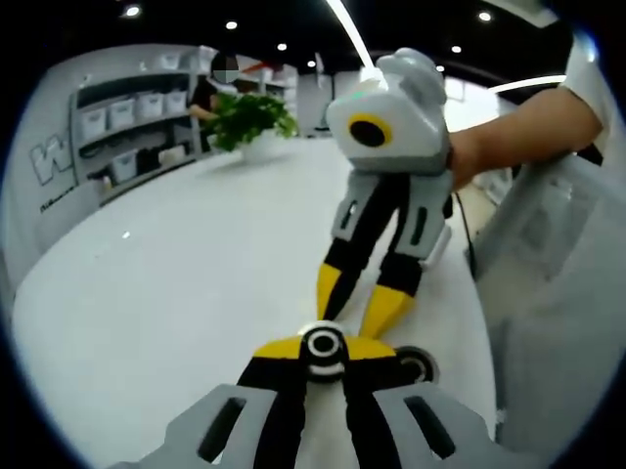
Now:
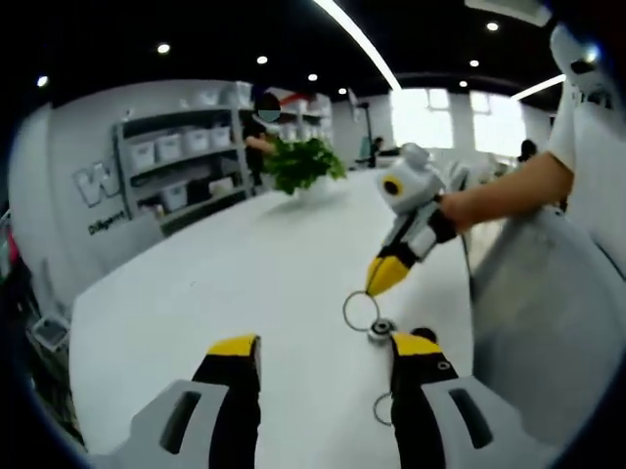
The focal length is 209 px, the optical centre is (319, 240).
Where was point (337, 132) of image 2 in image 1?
[301, 102]
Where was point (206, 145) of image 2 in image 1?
[160, 110]
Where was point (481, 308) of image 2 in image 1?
[489, 299]
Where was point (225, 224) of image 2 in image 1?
[157, 188]
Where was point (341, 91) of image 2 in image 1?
[311, 64]
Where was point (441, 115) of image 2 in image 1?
hidden
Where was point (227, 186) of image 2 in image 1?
[178, 154]
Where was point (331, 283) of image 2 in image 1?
[248, 254]
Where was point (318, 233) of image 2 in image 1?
[252, 189]
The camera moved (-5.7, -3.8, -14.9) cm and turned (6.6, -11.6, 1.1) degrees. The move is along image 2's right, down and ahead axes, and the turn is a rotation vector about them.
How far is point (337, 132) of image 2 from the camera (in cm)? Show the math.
Match in image 1: (301, 102)
Lens distortion: too large to triangulate
Depth by eye ≈ 470.4 cm
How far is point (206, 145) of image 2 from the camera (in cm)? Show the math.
Match in image 1: (160, 110)
Lens distortion: too large to triangulate
Depth by eye ≈ 188.2 cm
